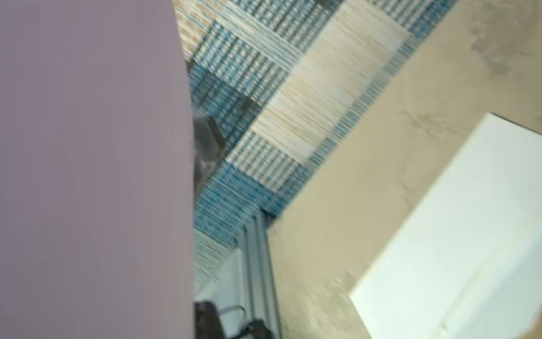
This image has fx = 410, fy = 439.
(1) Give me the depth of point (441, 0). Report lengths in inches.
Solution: The depth is 24.4 inches.
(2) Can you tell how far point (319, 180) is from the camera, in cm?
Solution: Approximately 64.8 centimetres.
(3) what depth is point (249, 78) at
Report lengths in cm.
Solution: It's roughly 64.7 centimetres from the lens.
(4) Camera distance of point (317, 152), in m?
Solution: I'd estimate 0.722 metres.
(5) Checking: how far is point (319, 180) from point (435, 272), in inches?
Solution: That's roughly 10.1 inches.
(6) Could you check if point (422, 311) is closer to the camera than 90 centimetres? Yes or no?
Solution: Yes
